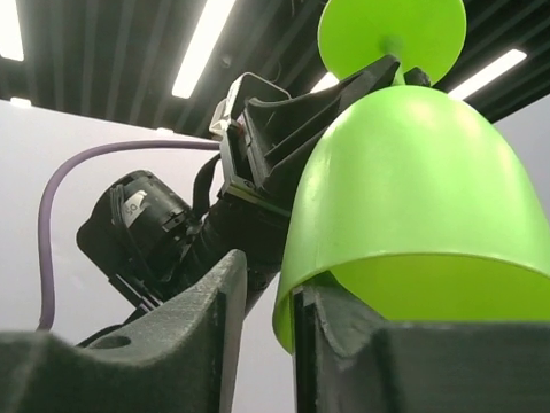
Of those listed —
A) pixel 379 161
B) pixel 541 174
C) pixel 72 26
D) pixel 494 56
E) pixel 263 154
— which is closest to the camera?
pixel 379 161

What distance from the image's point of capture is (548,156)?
2.257 ft

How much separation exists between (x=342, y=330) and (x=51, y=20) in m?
2.813

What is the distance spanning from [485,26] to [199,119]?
197.8 cm

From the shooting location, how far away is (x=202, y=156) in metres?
0.836

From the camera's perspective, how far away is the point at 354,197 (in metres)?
0.121

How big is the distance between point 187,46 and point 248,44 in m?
0.345

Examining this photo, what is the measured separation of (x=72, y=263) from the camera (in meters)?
0.694

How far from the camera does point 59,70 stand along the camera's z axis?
279.1 centimetres

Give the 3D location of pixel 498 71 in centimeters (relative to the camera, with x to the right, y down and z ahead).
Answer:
(139.8, -84.2, 274.7)

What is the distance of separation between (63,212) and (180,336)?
714 millimetres

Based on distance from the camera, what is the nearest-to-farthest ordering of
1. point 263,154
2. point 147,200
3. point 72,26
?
point 263,154 < point 147,200 < point 72,26

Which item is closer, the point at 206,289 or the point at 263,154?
the point at 206,289

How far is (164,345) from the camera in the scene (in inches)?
2.73

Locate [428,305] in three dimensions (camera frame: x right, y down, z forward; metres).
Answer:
(0.054, 0.035, 0.156)

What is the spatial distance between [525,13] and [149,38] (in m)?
2.055

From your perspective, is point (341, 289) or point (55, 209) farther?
point (55, 209)

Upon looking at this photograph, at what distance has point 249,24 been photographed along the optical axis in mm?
2478

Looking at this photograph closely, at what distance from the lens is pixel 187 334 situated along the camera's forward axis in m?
0.079

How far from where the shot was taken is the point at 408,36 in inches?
8.61

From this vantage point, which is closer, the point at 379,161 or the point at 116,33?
the point at 379,161

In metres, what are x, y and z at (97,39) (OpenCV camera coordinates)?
(-0.997, -0.937, 2.555)

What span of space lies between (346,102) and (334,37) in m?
0.041
